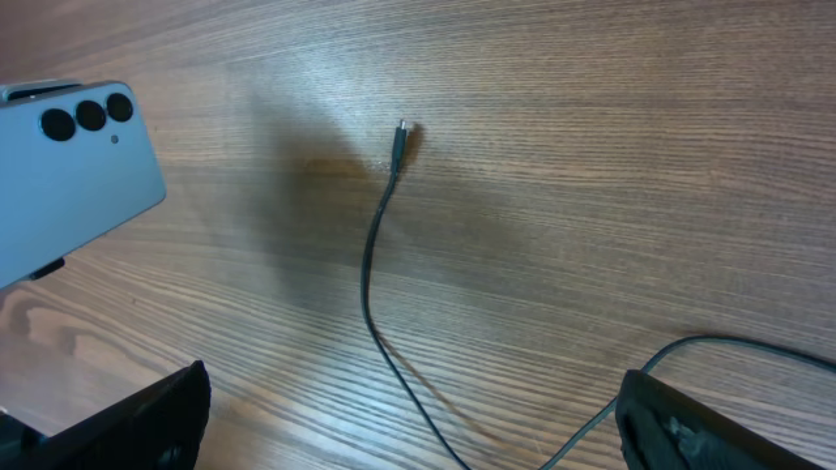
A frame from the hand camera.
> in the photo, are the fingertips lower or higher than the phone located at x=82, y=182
lower
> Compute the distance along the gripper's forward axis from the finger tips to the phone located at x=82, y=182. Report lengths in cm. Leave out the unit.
12.3
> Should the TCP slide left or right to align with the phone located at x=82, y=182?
left
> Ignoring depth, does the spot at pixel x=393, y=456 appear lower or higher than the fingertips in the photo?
lower
